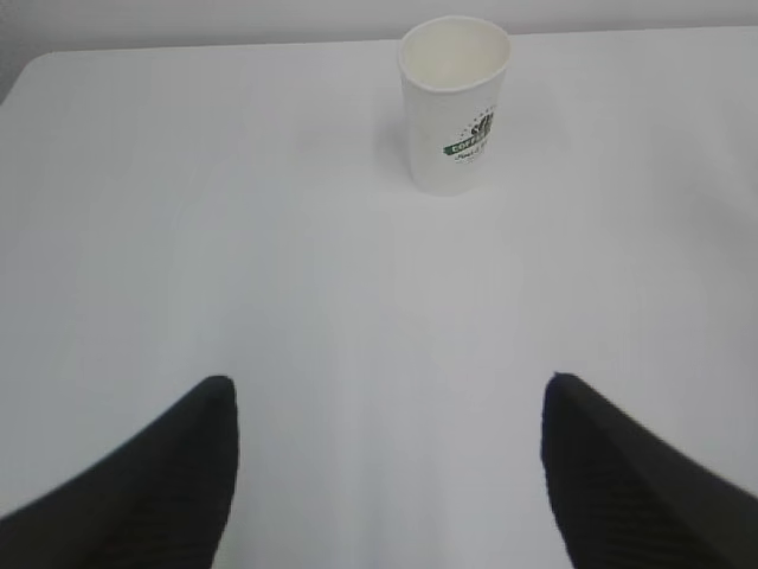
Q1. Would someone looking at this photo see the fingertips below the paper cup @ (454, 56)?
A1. yes

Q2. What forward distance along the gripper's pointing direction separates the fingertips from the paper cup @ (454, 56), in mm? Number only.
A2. 386

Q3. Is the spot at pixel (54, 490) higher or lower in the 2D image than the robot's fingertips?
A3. lower

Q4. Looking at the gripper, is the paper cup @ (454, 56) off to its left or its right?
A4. right

